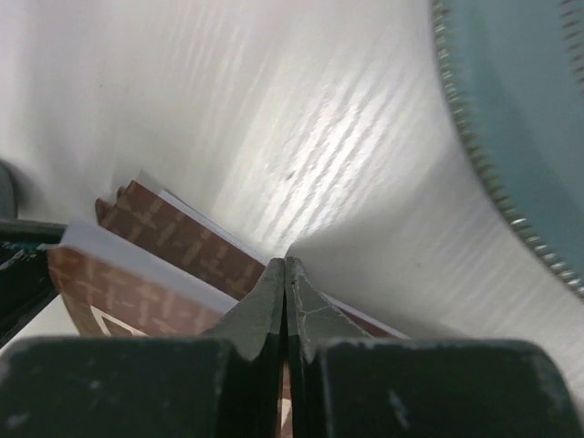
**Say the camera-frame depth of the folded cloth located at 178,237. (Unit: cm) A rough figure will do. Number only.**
16

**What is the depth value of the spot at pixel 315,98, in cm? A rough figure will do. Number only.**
13

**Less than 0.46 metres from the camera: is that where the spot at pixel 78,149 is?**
yes

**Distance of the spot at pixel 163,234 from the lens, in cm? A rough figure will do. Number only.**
16

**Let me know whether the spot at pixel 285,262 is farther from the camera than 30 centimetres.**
no

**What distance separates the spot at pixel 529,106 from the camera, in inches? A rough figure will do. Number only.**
4

